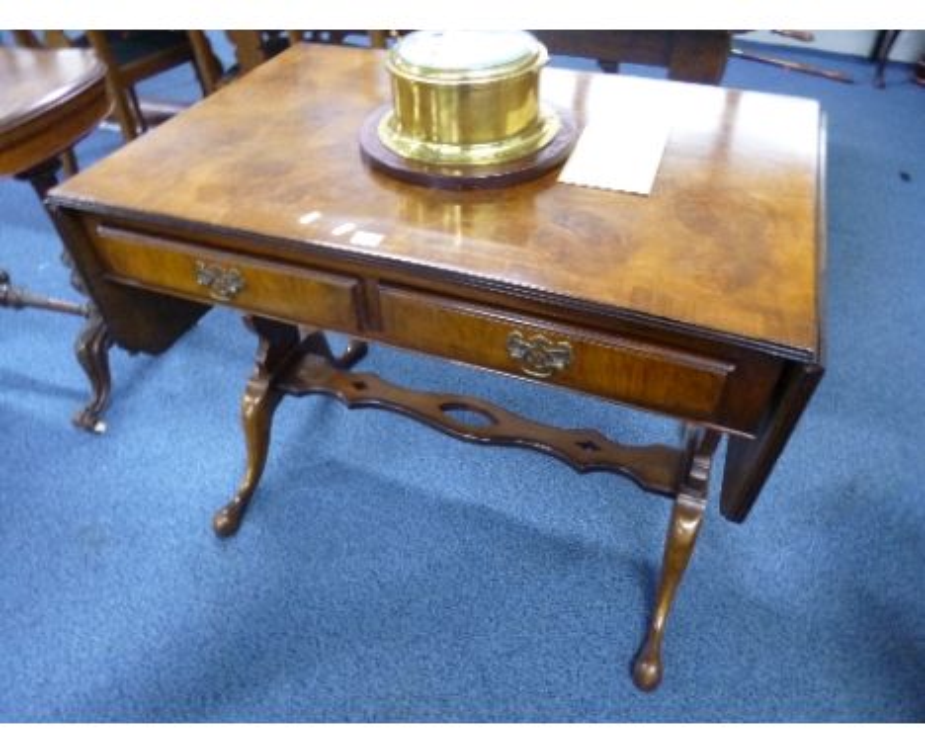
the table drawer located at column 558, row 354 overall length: 14.3 in
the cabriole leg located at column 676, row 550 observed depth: 42.7 in
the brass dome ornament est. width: 8.9 in
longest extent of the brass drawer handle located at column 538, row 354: 2.6 in
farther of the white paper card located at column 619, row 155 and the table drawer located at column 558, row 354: The white paper card
